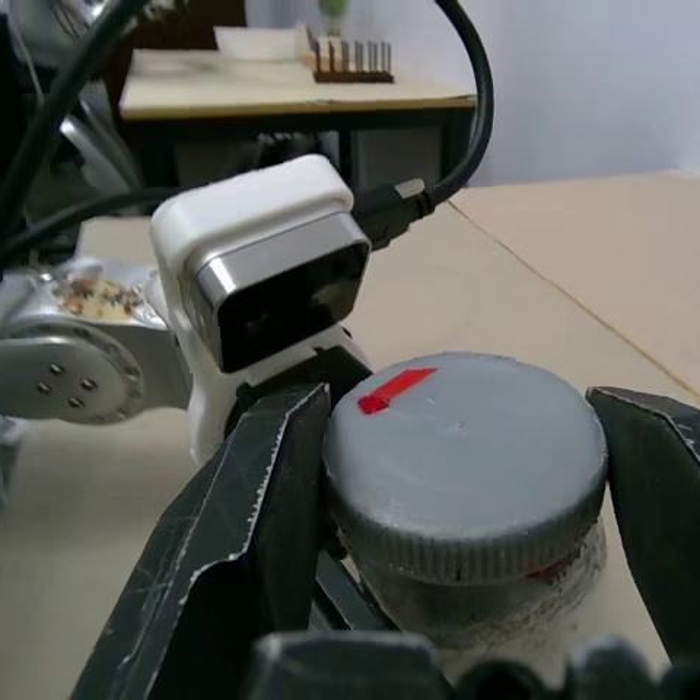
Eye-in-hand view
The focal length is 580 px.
Q: How wide must the gripper open to fit around the ribbed grey lid? Give it in centimeters.
A: 4.3 cm.
Q: Tell me how far into the scene the ribbed grey lid sits, measured from the camera. Give it in centimeters.
A: 9.1 cm.
